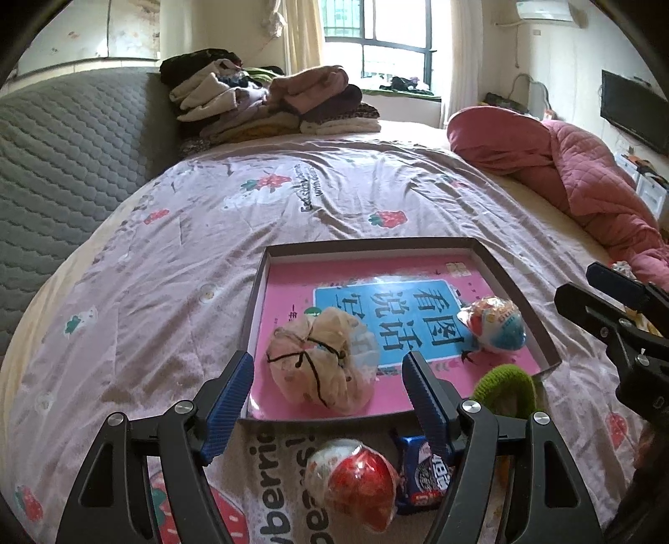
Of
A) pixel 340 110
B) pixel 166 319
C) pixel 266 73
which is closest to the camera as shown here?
pixel 166 319

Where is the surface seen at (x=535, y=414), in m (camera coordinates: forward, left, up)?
(0.061, -0.072, -0.045)

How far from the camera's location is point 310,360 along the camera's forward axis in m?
0.176

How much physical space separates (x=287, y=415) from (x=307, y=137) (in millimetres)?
1030

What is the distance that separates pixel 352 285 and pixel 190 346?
7.74 inches

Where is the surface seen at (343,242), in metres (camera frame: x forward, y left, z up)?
(0.333, -0.016, 0.057)

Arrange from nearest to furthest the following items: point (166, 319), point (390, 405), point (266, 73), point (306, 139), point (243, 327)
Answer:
point (390, 405) < point (243, 327) < point (166, 319) < point (306, 139) < point (266, 73)

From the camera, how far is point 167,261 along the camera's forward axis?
13.70 inches

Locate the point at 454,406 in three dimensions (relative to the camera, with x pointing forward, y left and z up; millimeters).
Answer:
(74, -42, -41)

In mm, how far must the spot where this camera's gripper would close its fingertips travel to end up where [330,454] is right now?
68

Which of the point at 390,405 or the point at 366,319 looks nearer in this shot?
the point at 390,405

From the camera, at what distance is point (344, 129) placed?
0.999 m

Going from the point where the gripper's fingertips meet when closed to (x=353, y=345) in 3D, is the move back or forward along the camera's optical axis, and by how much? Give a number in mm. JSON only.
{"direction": "forward", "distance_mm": 70}

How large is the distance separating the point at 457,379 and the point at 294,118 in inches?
48.12

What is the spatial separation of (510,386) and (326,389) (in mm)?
138

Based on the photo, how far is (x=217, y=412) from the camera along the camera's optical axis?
73 millimetres

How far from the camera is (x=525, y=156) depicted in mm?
564

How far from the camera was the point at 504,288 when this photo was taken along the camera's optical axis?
273mm

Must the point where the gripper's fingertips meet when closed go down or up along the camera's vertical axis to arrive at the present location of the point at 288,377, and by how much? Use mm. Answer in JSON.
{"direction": "down", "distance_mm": 33}

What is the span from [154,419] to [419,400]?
3.96 inches

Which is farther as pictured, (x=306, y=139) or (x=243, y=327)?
(x=306, y=139)

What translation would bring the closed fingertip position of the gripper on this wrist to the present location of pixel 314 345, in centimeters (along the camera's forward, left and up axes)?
(5.8, 1.2, -0.8)

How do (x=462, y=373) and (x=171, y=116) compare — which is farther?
(x=171, y=116)

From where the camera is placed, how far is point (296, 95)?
2.994 feet

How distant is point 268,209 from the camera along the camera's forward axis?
0.449 m

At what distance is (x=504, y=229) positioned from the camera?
406 mm

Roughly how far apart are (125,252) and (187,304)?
0.811ft
